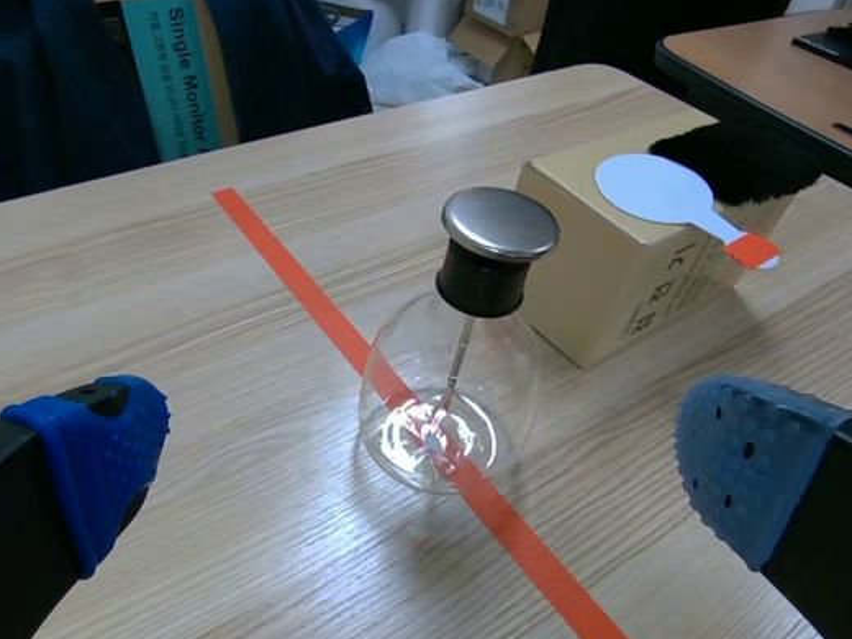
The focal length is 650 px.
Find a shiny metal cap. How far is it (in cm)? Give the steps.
Position in the image: (495, 223)
Endpoints: (444, 205), (556, 243)
Size in pixels = √((556 - 444)² + (243 - 205)²) = 118 px
True size ≈ 4.8 cm
Distance = focal length × true size / size in pixels = 650 × 4.8 / 118 = 26.4 cm
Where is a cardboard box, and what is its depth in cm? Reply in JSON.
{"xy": [620, 274], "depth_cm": 37.0}
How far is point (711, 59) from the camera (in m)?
0.793
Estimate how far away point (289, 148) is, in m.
0.581
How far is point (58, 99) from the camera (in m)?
0.529
